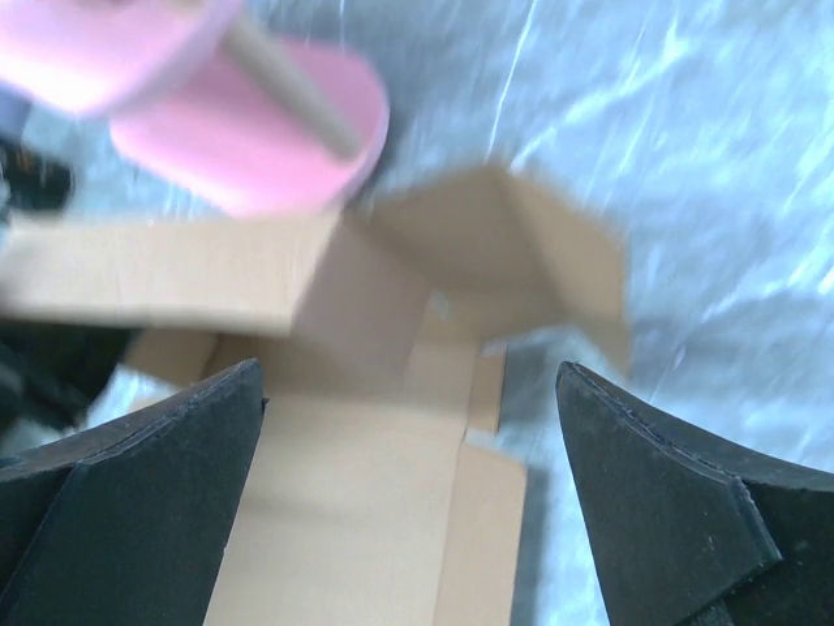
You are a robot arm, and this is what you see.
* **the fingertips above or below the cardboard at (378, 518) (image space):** above
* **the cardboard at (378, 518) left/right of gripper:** left
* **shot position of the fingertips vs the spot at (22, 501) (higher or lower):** higher
